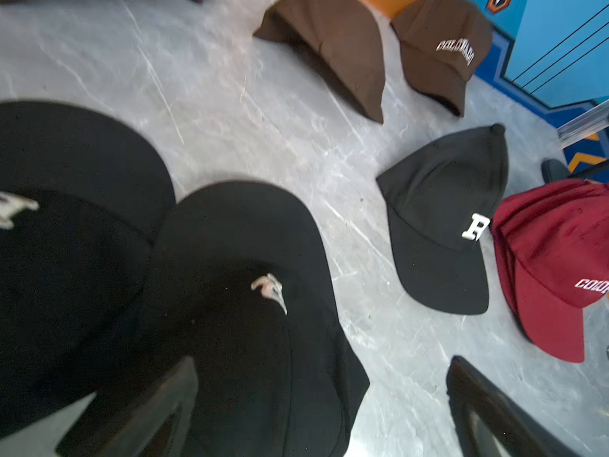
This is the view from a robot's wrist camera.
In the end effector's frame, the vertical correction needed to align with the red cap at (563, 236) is 87 millimeters down.
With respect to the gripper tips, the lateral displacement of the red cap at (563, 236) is 333 millimeters to the right.
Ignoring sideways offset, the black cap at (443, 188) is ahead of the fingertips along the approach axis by 252 millimeters.
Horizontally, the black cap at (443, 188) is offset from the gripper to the right.
